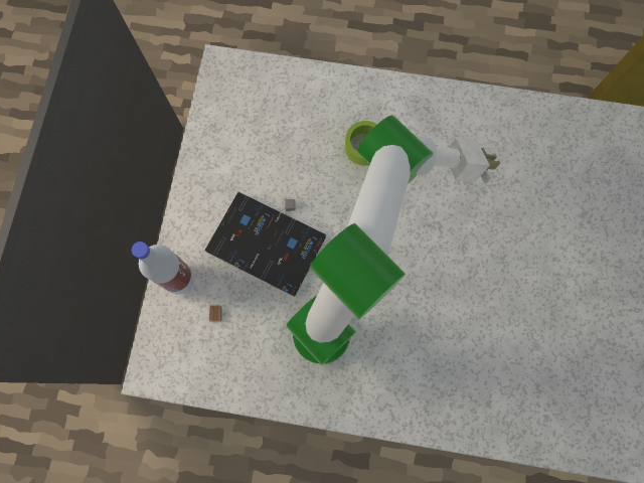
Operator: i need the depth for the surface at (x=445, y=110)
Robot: 4.8 ft
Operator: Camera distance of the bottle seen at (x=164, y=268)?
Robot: 3.8 ft
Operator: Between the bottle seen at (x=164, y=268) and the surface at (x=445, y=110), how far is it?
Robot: 2.7 ft
